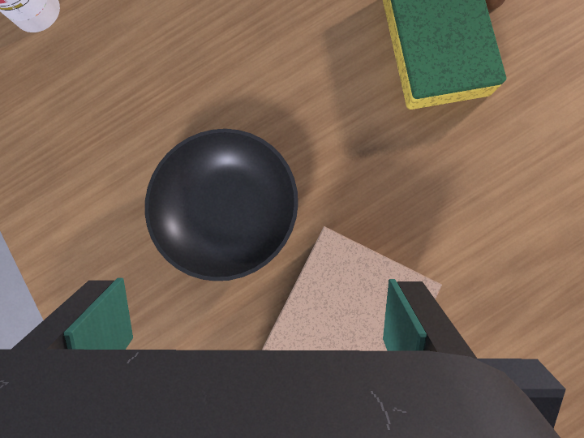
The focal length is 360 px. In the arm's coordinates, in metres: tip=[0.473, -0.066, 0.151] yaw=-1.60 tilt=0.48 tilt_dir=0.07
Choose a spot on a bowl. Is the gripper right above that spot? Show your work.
Bowl: at (221, 204)
Going straight down, the gripper lands at: (289, 288)
Offset right in the image ≈ -0.056 m
Offset up in the image ≈ 0.067 m
Image right, in the arm's axes = (cos(yaw), sin(yaw)) = (cos(-1.60), sin(-1.60)) = (-0.029, -1.000)
Image up, in the arm's axes = (-sin(yaw), cos(yaw)) = (1.000, -0.029)
Move = offset right · image right + offset up · image up = -0.056 · (-0.029, -1.000) + 0.067 · (1.000, -0.029) = (0.069, 0.054) m
Target = tip + move = (0.473, -0.066) + (0.069, 0.054) = (0.542, -0.012) m
Length of the move = √(0.069² + 0.054²) = 0.088 m
Lined up (within 0.02 m)? 0.088 ≥ 0.02, so no
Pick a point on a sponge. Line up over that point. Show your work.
Sponge: at (444, 50)
Going straight down, the gripper lands at: (289, 288)
Offset right in the image ≈ 0.123 m
Offset up in the image ≈ 0.186 m
Image right, in the arm's axes = (cos(yaw), sin(yaw)) = (cos(-1.60), sin(-1.60)) = (-0.029, -1.000)
Image up, in the arm's axes = (-sin(yaw), cos(yaw)) = (1.000, -0.029)
Move = offset right · image right + offset up · image up = 0.123 · (-0.029, -1.000) + 0.186 · (1.000, -0.029) = (0.182, -0.128) m
Target = tip + move = (0.473, -0.066) + (0.182, -0.128) = (0.655, -0.194) m
Length of the move = √(0.182² + (-0.128)²) = 0.223 m
Lined up before the move (within 0.02 m)? 0.223 ≥ 0.02, so no
